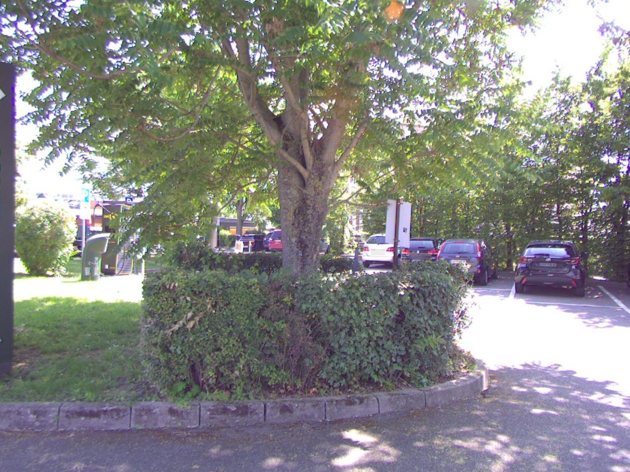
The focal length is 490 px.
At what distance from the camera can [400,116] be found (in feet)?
17.9

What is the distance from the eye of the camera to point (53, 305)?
26.8 ft

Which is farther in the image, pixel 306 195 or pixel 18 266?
pixel 18 266

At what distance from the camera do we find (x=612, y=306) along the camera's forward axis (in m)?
11.4

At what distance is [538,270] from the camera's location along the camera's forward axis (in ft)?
46.2

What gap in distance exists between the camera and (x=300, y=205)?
21.2 feet

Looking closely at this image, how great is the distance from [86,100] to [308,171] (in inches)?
120

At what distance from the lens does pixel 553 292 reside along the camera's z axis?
13.8m

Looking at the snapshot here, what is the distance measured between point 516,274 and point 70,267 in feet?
46.1

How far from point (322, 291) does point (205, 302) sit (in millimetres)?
982

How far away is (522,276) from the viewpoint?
46.9 ft

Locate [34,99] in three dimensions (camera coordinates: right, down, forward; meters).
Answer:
(-4.22, -1.97, 7.14)

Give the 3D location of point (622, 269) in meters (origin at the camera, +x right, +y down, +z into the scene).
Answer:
(8.99, 0.94, 15.08)

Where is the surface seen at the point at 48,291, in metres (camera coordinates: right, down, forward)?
(-5.27, 1.06, 9.40)

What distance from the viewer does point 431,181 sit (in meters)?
6.73

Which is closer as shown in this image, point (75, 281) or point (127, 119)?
point (127, 119)

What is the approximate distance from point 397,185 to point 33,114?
572 centimetres

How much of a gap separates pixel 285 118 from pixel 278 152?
1.48 feet

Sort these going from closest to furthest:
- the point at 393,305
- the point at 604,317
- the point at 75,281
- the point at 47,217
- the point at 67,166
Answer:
the point at 393,305
the point at 67,166
the point at 604,317
the point at 75,281
the point at 47,217

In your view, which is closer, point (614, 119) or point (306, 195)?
point (306, 195)

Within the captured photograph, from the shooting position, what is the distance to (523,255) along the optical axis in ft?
46.8

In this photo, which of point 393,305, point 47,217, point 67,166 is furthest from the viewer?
point 47,217

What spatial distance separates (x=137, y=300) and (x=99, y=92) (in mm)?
1805
